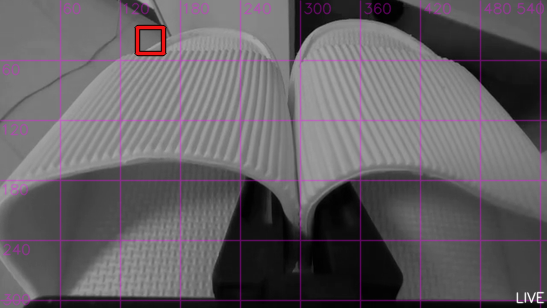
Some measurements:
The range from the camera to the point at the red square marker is 41.4 in.
